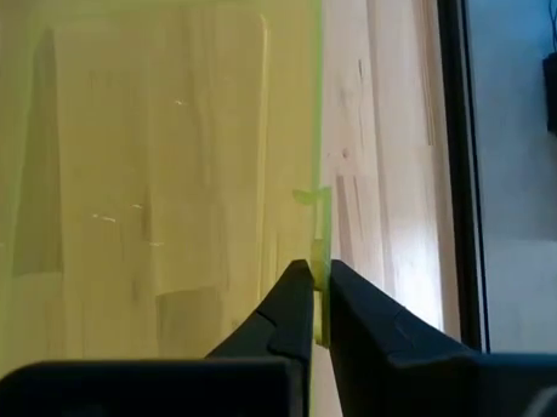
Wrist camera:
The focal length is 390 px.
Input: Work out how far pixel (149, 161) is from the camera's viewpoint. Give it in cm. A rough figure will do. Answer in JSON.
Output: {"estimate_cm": 22}
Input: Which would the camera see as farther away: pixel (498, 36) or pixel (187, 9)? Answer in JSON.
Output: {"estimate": "pixel (498, 36)"}
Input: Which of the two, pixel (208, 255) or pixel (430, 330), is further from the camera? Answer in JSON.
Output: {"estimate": "pixel (208, 255)"}
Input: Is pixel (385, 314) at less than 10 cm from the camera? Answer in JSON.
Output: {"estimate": true}
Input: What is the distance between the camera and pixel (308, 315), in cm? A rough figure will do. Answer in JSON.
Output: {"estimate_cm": 7}
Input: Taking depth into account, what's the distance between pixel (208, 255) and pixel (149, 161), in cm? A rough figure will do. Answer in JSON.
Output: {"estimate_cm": 6}
